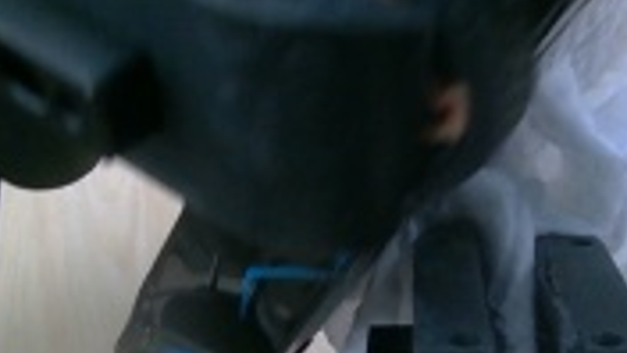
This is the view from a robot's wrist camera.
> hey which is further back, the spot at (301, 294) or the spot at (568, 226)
The spot at (568, 226).
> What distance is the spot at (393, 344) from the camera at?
Roughly 10.4 cm.
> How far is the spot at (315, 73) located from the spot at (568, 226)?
Roughly 8.6 cm.
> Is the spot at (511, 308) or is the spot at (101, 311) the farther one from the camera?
The spot at (101, 311).
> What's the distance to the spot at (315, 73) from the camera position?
Roughly 4.2 cm.
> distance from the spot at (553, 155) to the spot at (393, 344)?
Roughly 3.9 cm.
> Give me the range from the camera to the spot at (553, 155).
Roughly 11.6 cm.
